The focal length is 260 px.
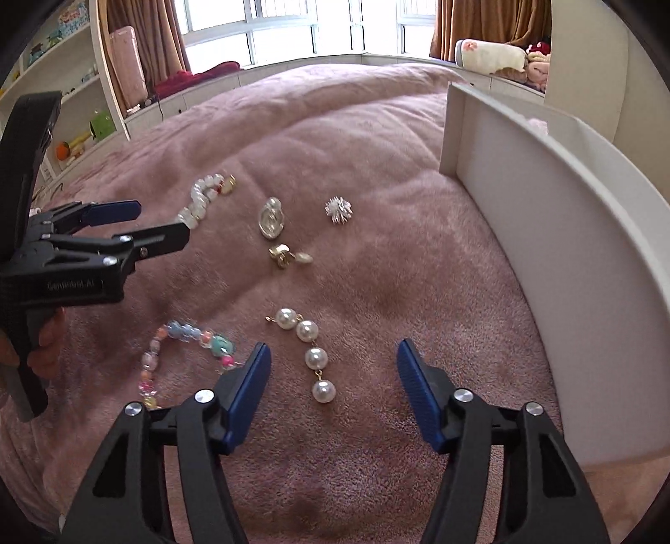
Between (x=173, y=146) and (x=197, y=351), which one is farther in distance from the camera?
(x=173, y=146)

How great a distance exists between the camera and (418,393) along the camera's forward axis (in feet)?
0.284

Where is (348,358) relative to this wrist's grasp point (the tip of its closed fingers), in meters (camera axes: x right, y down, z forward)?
(0.006, 0.005, 0.000)

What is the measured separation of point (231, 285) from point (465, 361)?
5.91 inches

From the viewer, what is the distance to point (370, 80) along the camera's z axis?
0.372 meters

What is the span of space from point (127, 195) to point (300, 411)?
29.3cm

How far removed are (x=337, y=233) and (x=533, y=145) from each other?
14.1 centimetres

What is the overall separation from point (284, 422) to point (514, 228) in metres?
0.185

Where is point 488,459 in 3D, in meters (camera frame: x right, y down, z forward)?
(0.039, 0.046, 0.045)

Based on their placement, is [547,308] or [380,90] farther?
[380,90]

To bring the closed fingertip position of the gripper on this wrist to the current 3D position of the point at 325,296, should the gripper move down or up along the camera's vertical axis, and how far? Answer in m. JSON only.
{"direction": "up", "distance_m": 0.026}

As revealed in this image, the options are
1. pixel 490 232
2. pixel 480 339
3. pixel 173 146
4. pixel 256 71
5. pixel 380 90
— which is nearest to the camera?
pixel 480 339

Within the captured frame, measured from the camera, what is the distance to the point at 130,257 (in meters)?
0.098

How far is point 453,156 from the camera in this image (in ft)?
0.697

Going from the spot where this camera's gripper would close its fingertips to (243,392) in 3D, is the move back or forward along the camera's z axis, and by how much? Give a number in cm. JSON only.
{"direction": "back", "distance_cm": 5.0}

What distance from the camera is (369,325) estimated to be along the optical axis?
13.8 cm

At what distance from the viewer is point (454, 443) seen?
0.058 metres

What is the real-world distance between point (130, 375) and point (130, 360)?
11mm

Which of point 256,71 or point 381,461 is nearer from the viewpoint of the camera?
point 381,461

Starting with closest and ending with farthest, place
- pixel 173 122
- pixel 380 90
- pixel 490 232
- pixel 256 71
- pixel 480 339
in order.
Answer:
pixel 480 339 → pixel 490 232 → pixel 380 90 → pixel 173 122 → pixel 256 71

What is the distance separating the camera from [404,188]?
0.204 metres

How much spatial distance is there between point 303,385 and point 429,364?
0.066 metres

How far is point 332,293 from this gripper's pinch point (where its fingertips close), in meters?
0.035

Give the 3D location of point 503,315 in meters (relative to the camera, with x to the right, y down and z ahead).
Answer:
(0.104, 0.023, 0.134)

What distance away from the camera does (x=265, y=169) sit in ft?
0.711

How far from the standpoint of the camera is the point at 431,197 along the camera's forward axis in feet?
0.643

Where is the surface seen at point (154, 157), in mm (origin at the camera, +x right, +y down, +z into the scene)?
(-239, -160, 251)
